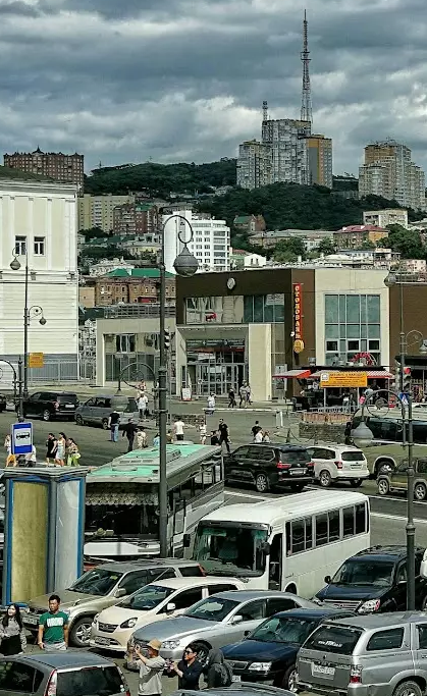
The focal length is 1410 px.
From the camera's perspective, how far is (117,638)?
86.0 feet

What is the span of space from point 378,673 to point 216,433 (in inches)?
1552

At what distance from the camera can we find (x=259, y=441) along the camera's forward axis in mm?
57143

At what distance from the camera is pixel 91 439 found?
6537cm

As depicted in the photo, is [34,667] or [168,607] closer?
[34,667]

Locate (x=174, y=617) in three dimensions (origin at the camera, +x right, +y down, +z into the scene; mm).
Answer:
(-697, 4871, 25801)

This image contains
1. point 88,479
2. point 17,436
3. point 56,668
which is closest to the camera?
point 56,668

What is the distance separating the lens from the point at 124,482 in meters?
34.7

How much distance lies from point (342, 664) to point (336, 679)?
0.74 ft

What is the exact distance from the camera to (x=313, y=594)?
32.8 meters

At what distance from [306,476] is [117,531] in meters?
17.1

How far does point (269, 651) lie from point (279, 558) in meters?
8.13

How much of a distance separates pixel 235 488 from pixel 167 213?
64.0 feet

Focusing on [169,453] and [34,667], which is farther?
[169,453]

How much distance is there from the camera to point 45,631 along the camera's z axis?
83.1 feet

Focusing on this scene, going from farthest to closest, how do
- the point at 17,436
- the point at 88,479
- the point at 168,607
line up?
the point at 17,436 > the point at 88,479 > the point at 168,607

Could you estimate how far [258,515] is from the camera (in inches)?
1229

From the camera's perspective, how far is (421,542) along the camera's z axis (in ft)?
134

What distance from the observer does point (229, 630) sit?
24.7m

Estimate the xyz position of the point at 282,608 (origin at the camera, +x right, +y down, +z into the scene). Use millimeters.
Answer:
(1266, 4753, 25875)

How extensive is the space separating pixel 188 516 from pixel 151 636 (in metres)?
12.0

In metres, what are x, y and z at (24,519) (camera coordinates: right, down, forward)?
(-4.05, 3.68, 30.75)
